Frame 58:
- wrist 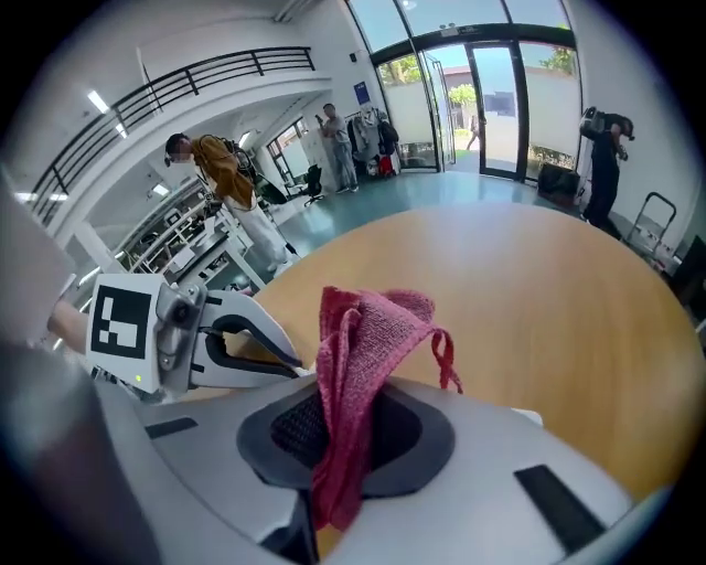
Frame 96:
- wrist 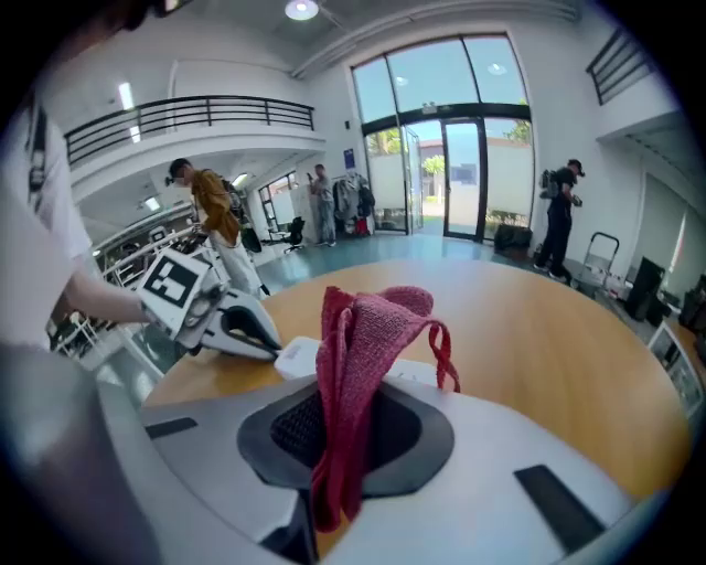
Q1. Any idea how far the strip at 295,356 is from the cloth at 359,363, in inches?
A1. 5.8 inches

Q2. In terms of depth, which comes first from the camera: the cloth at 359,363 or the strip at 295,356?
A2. the cloth

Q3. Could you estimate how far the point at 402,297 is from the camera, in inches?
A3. 4.0 inches

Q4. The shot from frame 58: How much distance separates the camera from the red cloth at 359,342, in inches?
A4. 3.3 inches

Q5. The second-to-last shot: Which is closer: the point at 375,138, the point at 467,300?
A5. the point at 467,300

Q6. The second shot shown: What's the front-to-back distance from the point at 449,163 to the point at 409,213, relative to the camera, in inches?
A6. 35.3 inches

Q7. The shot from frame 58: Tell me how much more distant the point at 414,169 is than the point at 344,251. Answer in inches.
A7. 106.0 inches

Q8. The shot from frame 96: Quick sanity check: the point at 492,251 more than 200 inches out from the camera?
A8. no

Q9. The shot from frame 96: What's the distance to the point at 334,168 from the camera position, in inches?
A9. 137.3 inches

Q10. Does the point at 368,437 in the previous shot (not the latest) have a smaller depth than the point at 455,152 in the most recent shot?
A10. yes

